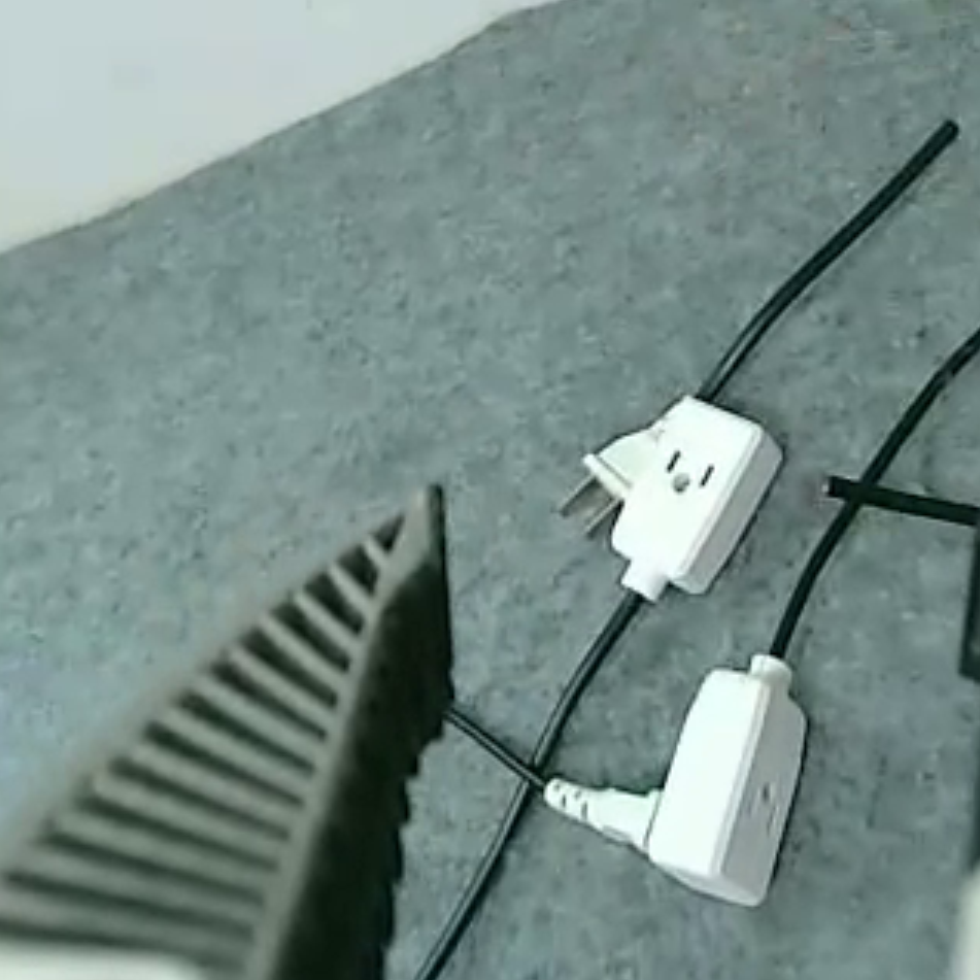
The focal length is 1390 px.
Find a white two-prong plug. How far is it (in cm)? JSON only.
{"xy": [687, 480], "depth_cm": 39.6}
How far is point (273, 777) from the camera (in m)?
0.090
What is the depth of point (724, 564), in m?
0.396
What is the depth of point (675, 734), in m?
0.373
